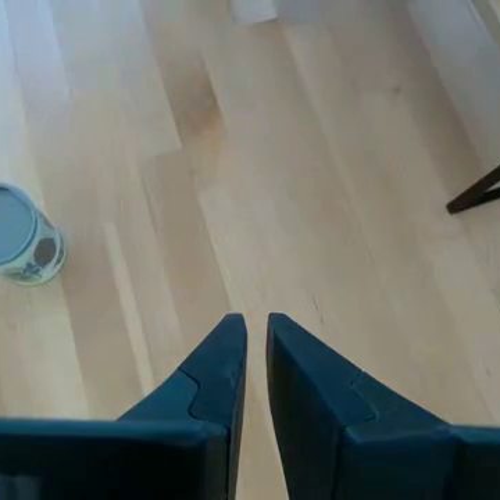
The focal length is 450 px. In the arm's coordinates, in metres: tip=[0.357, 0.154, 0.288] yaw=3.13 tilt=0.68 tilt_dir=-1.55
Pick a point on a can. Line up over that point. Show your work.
Can: at (6, 238)
Where the gripper would land: (235, 387)
Error right in the picture ≈ -0.173 m
Error up in the picture ≈ 0.105 m
Picture right, in the arm's axes = (cos(yaw), sin(yaw)) = (cos(3.13), sin(3.13)) = (-1.000, 0.012)
Picture up, in the arm's axes = (-sin(yaw), cos(yaw)) = (-0.012, -1.000)
Move = error right · picture right + error up · picture up = -0.173 · (-1.000, 0.012) + 0.105 · (-0.012, -1.000) = (0.172, -0.107) m
Goal = tip + move = (0.357, 0.154) + (0.172, -0.107) = (0.529, 0.047) m
Distance to move = √(0.172² + (-0.107)²) = 0.203 m
Lined up before the move (within 0.02 m)? 0.203 ≥ 0.02, so no
